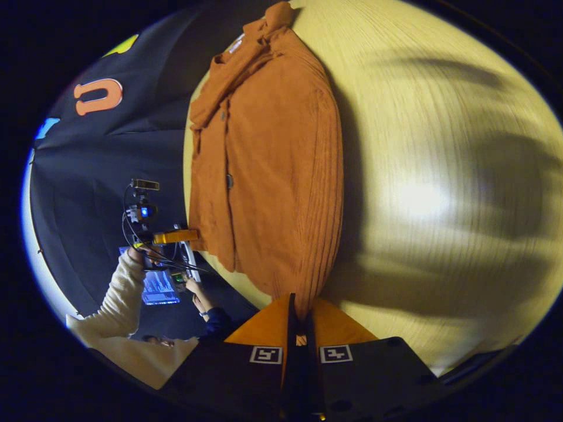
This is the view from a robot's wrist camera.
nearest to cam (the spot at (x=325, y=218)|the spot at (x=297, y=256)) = spot at (x=325, y=218)
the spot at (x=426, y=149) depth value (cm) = 7.8
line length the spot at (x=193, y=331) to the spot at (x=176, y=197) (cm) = 116.2
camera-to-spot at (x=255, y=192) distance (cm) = 22.2
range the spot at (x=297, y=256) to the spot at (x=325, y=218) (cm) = 6.6
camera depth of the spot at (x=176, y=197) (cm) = 114.7
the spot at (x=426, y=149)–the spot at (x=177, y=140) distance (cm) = 113.6
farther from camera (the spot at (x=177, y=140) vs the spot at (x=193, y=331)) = spot at (x=193, y=331)
